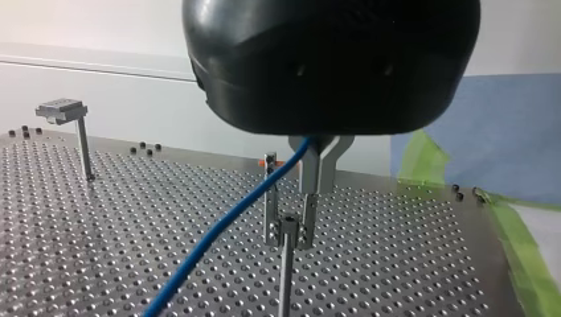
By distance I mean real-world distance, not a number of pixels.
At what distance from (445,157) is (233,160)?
0.346m

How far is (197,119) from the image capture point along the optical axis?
117.9 cm

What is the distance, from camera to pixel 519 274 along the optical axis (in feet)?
1.408

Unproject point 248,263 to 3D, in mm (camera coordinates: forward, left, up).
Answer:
(417, 38, -96)

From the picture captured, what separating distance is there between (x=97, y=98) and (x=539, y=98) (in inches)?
46.58

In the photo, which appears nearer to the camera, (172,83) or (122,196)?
(122,196)

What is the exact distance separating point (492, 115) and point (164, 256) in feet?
2.507

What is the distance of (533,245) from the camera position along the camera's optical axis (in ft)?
1.595

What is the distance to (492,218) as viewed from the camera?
0.543 m

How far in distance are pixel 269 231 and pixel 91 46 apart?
1.449 m

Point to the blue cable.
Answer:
[226,215]

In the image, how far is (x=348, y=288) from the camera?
391mm

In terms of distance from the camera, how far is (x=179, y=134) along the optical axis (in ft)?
3.966

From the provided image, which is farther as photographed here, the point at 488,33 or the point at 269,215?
the point at 488,33

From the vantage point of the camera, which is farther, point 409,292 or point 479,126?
point 479,126

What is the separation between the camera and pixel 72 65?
3.962 ft

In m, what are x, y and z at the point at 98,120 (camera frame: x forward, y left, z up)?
(1.256, 0.580, 0.157)

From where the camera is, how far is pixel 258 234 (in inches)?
18.51
